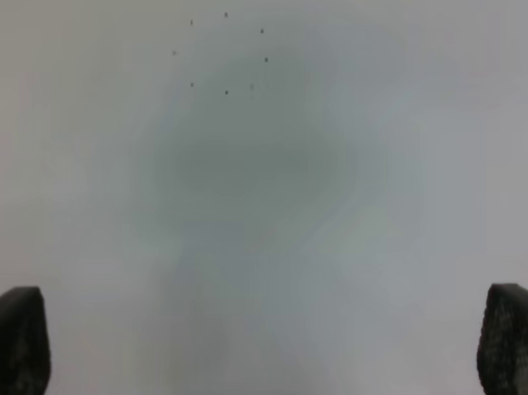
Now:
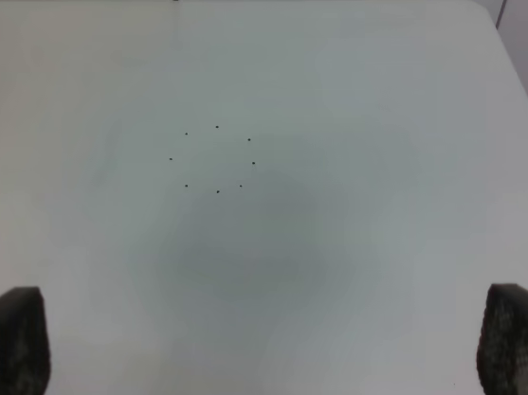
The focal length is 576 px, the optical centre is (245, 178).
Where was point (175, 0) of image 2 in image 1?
out of view
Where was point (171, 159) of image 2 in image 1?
[177, 54]
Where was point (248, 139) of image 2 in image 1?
[264, 32]
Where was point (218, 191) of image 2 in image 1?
[230, 93]
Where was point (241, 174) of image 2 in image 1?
[255, 73]
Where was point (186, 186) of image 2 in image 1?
[194, 85]
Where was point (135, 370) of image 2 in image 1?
[140, 286]
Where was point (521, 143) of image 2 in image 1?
out of view
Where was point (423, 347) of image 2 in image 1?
[444, 270]
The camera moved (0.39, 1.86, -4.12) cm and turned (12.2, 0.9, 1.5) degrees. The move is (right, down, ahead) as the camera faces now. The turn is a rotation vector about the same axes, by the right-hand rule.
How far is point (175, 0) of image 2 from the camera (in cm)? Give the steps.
In image 1: out of view, so can't triangulate
Depth ≈ 72.6 cm
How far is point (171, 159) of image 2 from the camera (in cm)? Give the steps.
In image 1: (177, 54)
Lens distortion: small
Without the rotation = (177, 54) rotated by (-12.2, -0.9, -1.5) degrees = (168, 180)
Disparity in y = 180 - 159 = 21 px
Pixels from centre = 180 - 178 = 2 px
Depth = (focal length × move down - pixels from centre × move ahead) / disparity = (576 × 1.86 - 2 × (-4.12)) / 21 = (1071.36 - (-8.24)) / 21 = 1079.6 / 21 = 51.4 cm
